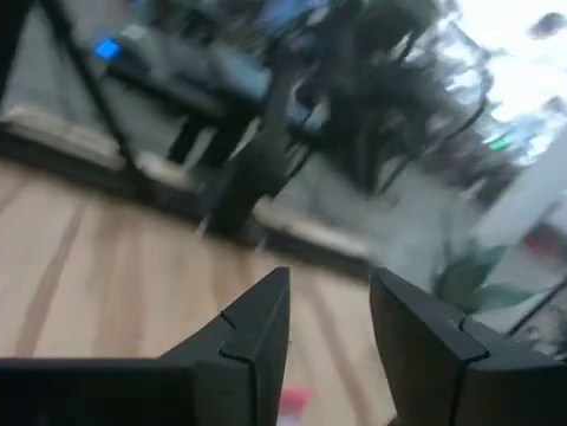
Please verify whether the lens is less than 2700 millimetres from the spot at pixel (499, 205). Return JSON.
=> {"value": false}
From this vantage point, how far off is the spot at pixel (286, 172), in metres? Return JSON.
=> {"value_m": 0.60}
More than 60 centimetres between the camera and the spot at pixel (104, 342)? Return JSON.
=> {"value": false}
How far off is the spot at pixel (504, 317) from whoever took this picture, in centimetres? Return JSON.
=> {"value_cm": 340}
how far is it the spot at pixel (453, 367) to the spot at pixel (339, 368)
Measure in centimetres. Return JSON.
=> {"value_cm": 50}
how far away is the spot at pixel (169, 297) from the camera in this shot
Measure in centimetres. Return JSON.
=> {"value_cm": 46}
